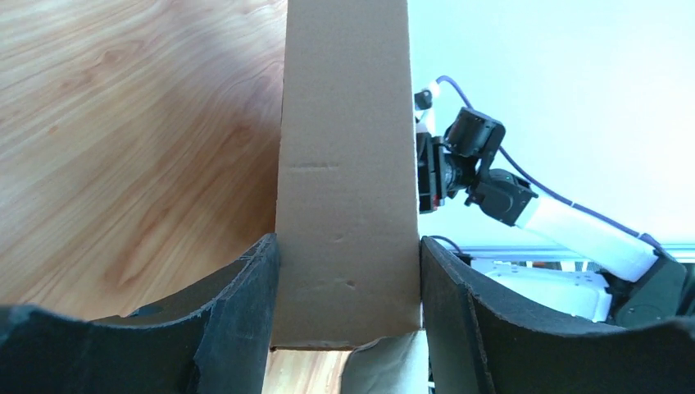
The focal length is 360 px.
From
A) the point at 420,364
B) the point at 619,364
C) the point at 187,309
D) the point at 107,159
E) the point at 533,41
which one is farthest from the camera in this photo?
the point at 533,41

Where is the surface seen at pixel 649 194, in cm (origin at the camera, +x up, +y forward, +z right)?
(1.2, 73.5, 62.1)

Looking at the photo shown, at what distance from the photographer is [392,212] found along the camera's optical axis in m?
0.135

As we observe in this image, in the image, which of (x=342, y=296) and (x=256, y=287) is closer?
(x=256, y=287)

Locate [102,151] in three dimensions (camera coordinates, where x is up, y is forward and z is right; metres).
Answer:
(0.023, 0.165, -0.119)

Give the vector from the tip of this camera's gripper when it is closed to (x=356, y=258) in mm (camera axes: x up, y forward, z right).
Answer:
(-4, -18, 2)

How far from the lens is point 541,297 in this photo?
21.52 inches

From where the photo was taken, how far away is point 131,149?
0.591ft

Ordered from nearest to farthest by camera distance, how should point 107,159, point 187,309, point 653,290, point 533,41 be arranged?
point 187,309 → point 107,159 → point 653,290 → point 533,41

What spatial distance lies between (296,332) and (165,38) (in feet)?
0.604

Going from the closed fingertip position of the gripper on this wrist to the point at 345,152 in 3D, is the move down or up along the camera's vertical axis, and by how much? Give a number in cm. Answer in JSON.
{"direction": "up", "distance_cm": 3.6}

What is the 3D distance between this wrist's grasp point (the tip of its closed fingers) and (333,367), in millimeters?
320

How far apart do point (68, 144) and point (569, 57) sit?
722mm

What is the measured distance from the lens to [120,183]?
0.569ft

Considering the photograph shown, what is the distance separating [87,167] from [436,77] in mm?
640

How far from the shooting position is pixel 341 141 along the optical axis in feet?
0.462

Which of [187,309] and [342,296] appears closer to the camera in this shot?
[187,309]

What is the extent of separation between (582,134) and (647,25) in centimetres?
19.8

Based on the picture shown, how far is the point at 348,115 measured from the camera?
0.469 ft

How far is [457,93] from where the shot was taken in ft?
2.302

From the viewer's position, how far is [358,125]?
0.142 meters

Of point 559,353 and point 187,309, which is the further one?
point 187,309

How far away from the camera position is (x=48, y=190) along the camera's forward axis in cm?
14.3

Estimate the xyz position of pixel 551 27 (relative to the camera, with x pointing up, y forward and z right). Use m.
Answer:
(0.294, 0.595, 0.336)

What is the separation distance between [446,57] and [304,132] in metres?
0.604

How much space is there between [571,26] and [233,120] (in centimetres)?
60.6

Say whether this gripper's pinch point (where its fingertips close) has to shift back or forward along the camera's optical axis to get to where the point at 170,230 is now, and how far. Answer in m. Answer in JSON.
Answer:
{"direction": "forward", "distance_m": 0.052}
